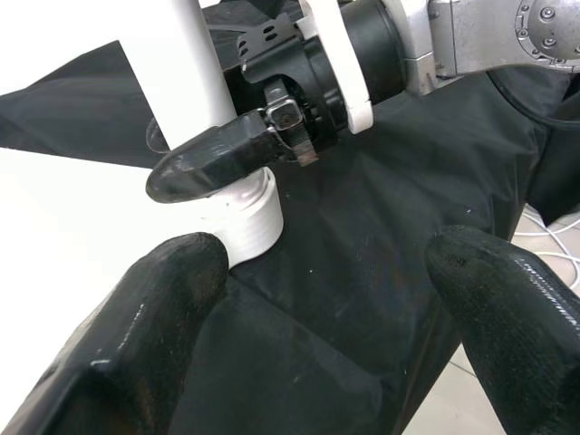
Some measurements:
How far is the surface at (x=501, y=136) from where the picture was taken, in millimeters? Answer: 277 millimeters
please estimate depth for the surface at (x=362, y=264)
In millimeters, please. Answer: 221 millimeters
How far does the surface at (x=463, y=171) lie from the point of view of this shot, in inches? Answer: 10.2 inches
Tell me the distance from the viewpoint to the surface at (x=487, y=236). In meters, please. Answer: 0.085 meters
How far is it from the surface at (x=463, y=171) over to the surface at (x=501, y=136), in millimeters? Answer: 51 millimeters
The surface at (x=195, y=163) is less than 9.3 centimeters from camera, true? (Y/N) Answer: N
